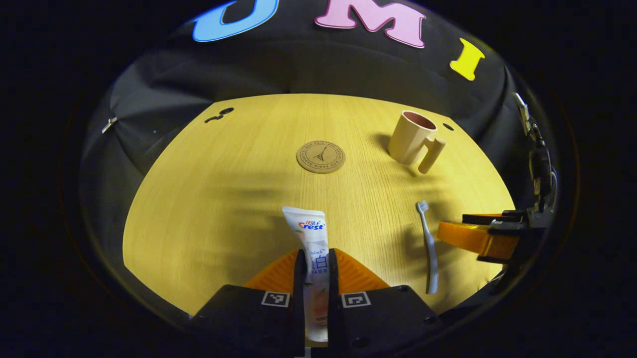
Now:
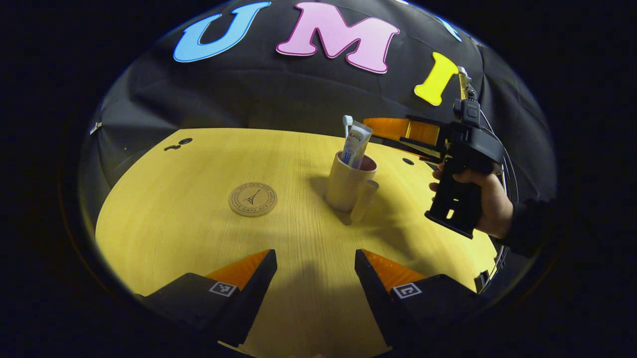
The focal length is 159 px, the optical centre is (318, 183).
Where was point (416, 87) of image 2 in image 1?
[451, 62]
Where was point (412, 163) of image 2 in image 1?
[452, 128]
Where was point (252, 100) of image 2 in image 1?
[295, 66]
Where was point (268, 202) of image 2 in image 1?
[338, 158]
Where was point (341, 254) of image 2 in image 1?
[407, 206]
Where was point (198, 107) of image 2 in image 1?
[234, 78]
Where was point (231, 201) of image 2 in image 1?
[300, 159]
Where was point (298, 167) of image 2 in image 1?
[355, 126]
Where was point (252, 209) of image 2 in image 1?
[324, 165]
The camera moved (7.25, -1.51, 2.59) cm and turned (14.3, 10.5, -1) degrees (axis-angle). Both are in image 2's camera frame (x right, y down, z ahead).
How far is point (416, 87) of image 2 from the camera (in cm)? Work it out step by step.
Same point in image 1: (451, 62)
Lens distortion: too large to triangulate
Depth by eye ≈ 39.2 cm
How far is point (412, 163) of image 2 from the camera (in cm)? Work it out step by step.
Same point in image 1: (452, 128)
Lens distortion: too large to triangulate
Depth by eye ≈ 56.7 cm
